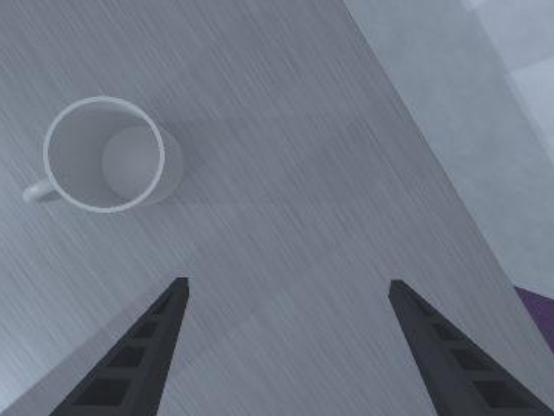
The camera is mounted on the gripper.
point (186, 111) z-depth (mm):
311
point (467, 119) z-depth (mm):
626
the mug at (106, 157) z-depth (mm):
300
point (111, 120) z-depth (mm):
264
